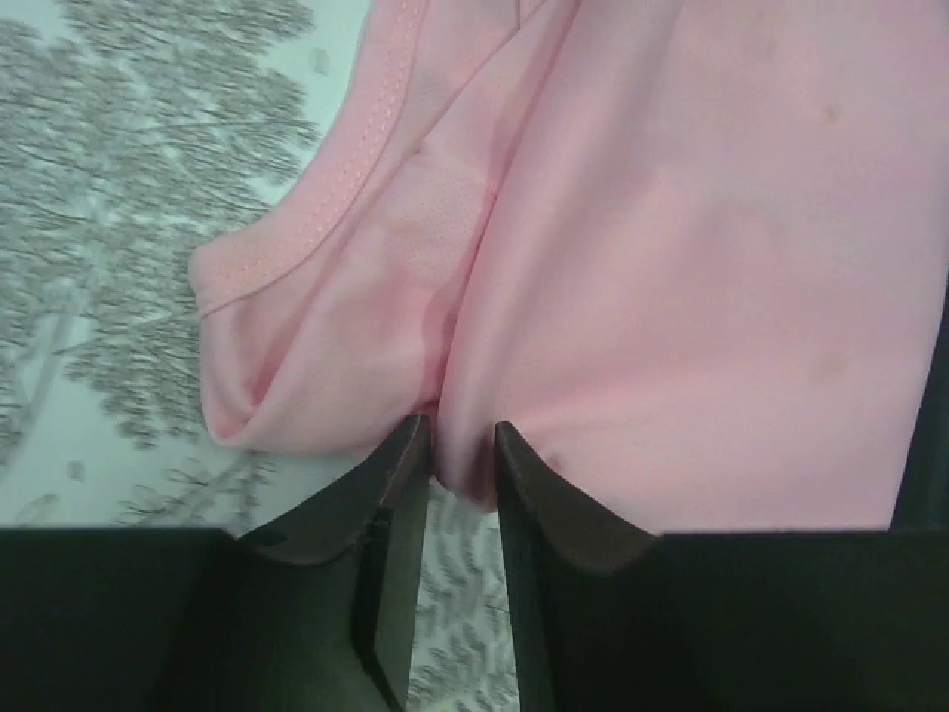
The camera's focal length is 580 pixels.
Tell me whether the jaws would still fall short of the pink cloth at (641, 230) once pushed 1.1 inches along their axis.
Yes.
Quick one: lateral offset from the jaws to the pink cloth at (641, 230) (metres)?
Right by 0.056 metres.
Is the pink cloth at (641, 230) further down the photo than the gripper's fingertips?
No.
